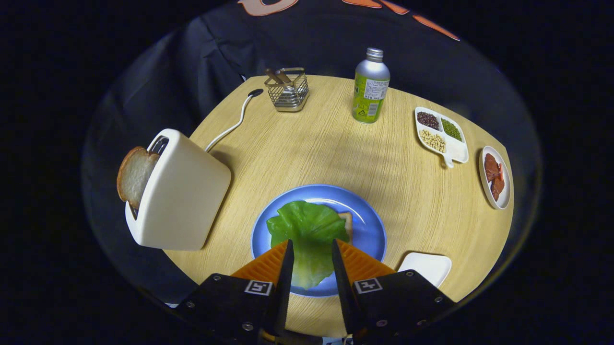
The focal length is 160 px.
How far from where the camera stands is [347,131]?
0.32 meters

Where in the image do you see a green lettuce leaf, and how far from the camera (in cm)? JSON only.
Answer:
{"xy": [307, 223], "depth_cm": 22.1}

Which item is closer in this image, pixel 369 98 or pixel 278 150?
pixel 369 98

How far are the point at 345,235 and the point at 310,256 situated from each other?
0.202 ft

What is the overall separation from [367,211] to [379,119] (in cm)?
25.4

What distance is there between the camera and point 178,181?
16.9cm

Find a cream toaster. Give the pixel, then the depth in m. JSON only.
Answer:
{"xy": [184, 194], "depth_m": 0.186}

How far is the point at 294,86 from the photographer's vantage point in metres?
0.28

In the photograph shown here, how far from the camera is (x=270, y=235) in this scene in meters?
0.23

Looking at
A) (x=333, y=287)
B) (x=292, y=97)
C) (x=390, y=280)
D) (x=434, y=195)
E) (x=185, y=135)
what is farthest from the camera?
(x=185, y=135)

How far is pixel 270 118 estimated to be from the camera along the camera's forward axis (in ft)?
1.21

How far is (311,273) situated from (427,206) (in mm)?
239

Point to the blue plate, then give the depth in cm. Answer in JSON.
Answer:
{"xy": [372, 232], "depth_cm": 21.2}

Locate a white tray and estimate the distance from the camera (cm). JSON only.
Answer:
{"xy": [427, 266], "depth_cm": 17.7}

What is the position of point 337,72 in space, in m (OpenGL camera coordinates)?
(0.099, 0.461, -0.459)

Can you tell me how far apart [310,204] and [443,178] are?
0.921 ft

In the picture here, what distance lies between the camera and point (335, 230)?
21.0 centimetres

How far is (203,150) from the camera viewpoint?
0.22 m

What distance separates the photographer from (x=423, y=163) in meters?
0.26

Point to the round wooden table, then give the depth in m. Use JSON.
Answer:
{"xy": [307, 148], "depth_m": 0.314}

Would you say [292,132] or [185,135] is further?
[185,135]

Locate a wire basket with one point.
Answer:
(287, 91)

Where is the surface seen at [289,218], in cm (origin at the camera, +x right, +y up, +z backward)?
(-3.4, -6.7, -22.5)
